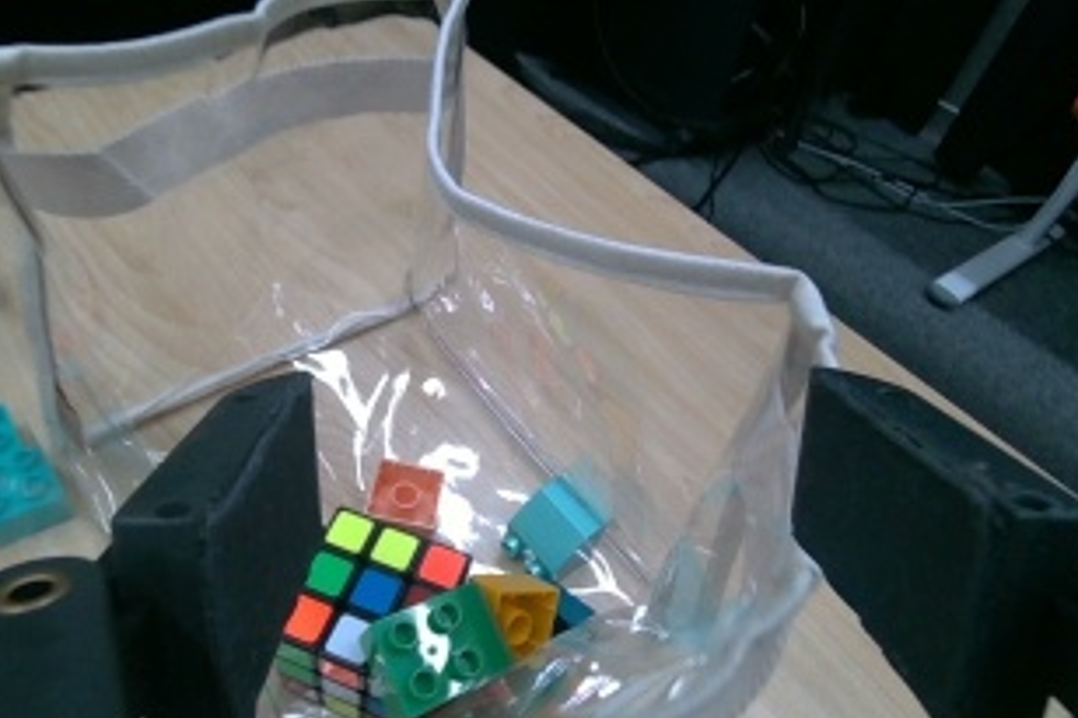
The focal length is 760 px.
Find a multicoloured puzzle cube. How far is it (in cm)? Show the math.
Location: (383, 565)
Edge pixels: (332, 708), (406, 530)
Span in the image = √((406 − 332)² + (708 − 530)²) = 193 px
Physical span ≈ 7.2 cm
Depth = focal length × physical span ÷ span in the image = 760 × 7.2 ÷ 193 = 28.4 cm
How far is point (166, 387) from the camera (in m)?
0.387
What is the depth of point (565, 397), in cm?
41.8
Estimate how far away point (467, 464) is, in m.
0.381
